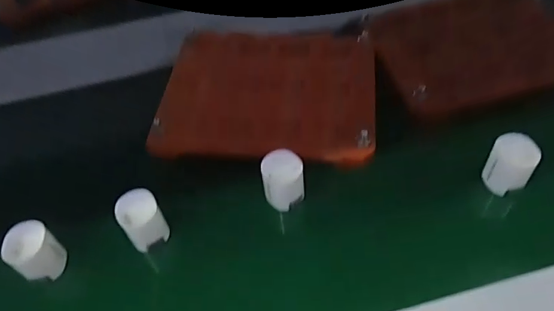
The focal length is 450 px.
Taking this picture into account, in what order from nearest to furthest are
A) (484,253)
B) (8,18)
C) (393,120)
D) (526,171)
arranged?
(526,171) → (484,253) → (393,120) → (8,18)

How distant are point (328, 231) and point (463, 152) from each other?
0.434 ft

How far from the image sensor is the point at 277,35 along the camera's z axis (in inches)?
17.33

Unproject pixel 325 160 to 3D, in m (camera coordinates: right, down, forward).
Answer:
(0.040, 0.004, 0.361)

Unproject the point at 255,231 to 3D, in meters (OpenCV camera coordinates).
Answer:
(-0.018, 0.064, 0.375)

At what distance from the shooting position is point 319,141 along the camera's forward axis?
374 mm

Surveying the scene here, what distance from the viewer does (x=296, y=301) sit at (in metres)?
0.369

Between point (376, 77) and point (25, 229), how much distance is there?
0.997ft

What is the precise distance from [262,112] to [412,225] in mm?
162

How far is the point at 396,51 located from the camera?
0.417 metres

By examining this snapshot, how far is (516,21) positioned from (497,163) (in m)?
0.185

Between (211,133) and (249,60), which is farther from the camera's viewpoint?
(249,60)

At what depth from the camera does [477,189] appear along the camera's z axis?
0.367 metres

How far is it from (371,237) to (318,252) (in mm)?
48

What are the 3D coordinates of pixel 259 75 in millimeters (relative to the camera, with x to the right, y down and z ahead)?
(-16, -75, 417)

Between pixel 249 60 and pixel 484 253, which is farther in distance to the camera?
pixel 249 60

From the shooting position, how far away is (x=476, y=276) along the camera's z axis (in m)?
0.359

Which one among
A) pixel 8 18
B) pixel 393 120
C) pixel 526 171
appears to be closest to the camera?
pixel 526 171

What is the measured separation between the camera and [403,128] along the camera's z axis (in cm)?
39.4

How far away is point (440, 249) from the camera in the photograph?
37.0 cm

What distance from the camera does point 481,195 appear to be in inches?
14.37

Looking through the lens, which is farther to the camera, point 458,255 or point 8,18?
point 8,18

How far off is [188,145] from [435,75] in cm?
22.7
